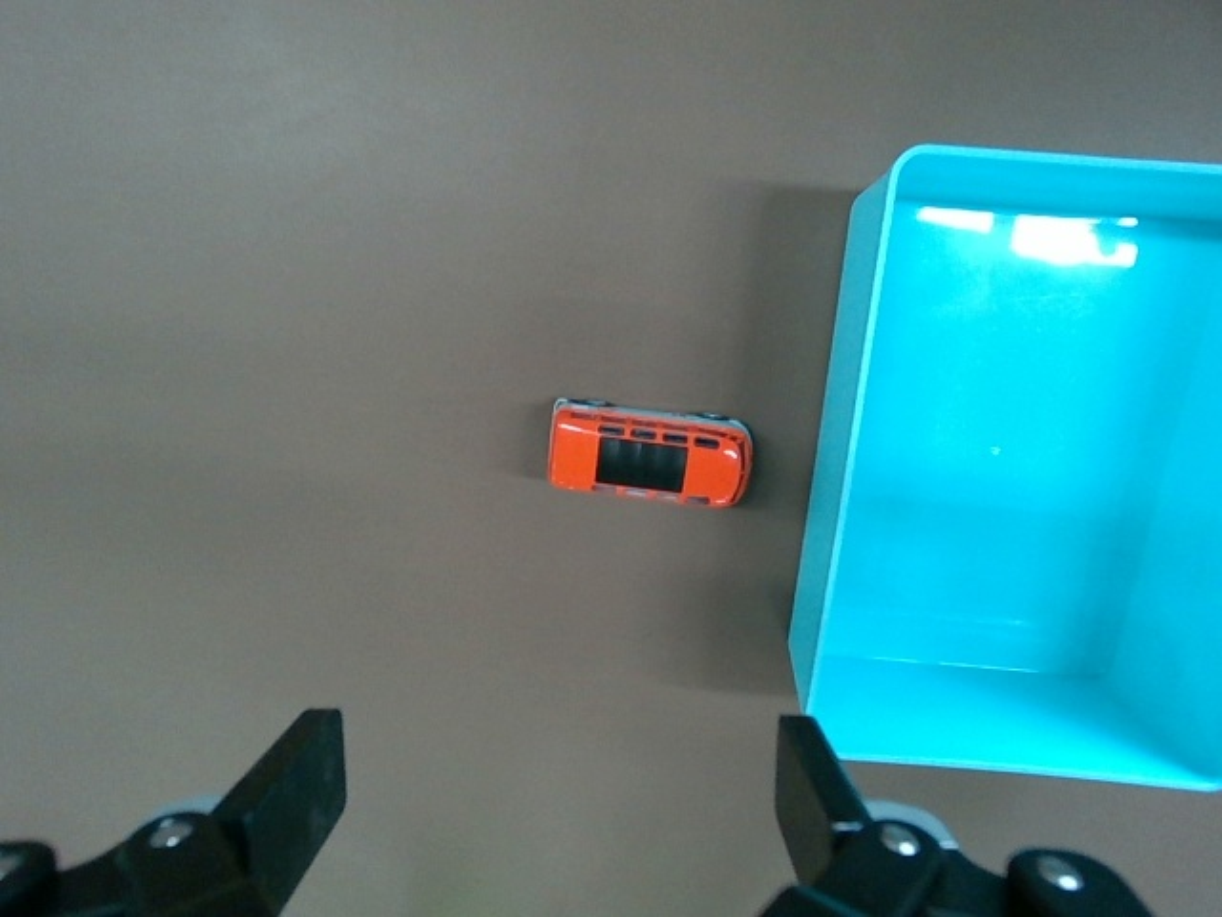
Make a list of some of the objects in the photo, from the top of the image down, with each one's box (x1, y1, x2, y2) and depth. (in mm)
1. blue plastic bin: [790, 147, 1222, 789]; 480 mm
2. orange toy van: [548, 397, 752, 508]; 421 mm

